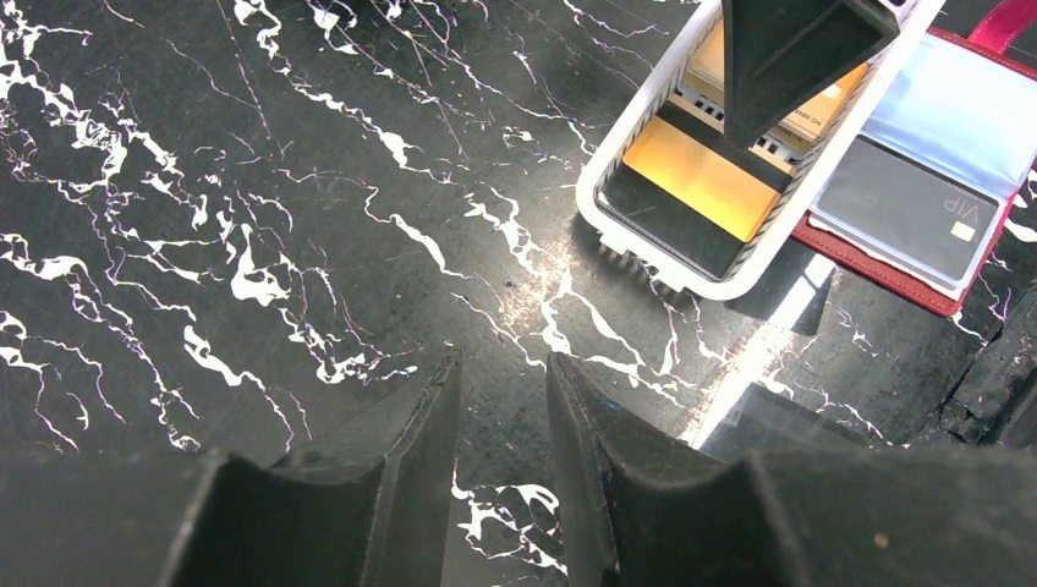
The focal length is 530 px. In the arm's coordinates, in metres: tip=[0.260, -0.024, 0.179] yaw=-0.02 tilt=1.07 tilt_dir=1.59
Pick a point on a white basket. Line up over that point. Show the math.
White basket: pixel (681, 278)
Where the gripper would land: (524, 381)
Gap right in the image ≈ 0.083 m
Gap up in the image ≈ 0.052 m
Image right, in the arm's axes = (cos(yaw), sin(yaw)) = (cos(-0.02), sin(-0.02)) = (1.000, -0.020)
Image up, in the arm's axes = (-sin(yaw), cos(yaw)) = (0.020, 1.000)
Move = gap right · image right + gap up · image up = 0.083 · (1.000, -0.020) + 0.052 · (0.020, 1.000) = (0.084, 0.050) m
Target = tip + move = (0.260, -0.024) + (0.084, 0.050) = (0.344, 0.026) m
Length of the move = √(0.084² + 0.050²) = 0.098 m
Lined up before the move (within 0.02 m)? 0.098 ≥ 0.02, so no
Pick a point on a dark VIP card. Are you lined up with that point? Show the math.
Dark VIP card: pixel (909, 213)
Where the gripper would land: (524, 381)
Gap right in the image ≈ 0.219 m
Gap up in the image ≈ 0.093 m
Image right, in the arm's axes = (cos(yaw), sin(yaw)) = (cos(-0.02), sin(-0.02)) = (1.000, -0.020)
Image up, in the arm's axes = (-sin(yaw), cos(yaw)) = (0.020, 1.000)
Move = gap right · image right + gap up · image up = 0.219 · (1.000, -0.020) + 0.093 · (0.020, 1.000) = (0.221, 0.089) m
Target = tip + move = (0.260, -0.024) + (0.221, 0.089) = (0.481, 0.065) m
Length of the move = √(0.221² + 0.089²) = 0.238 m
Lined up (within 0.02 m)? 0.238 ≥ 0.02, so no
